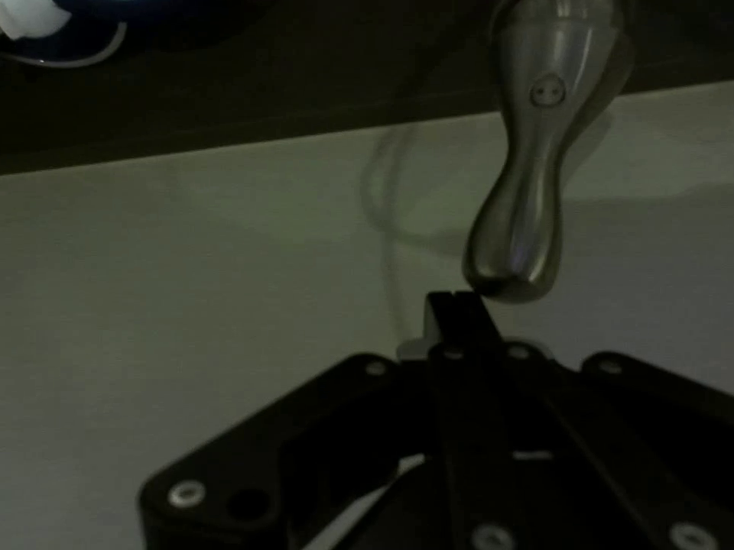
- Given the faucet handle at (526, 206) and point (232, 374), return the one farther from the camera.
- point (232, 374)
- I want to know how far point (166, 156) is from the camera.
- roughly 36.2cm
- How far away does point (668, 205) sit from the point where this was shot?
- roughly 28.0cm
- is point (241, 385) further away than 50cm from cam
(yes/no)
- no
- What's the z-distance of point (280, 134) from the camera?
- roughly 34.2cm
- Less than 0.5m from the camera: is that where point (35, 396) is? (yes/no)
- yes
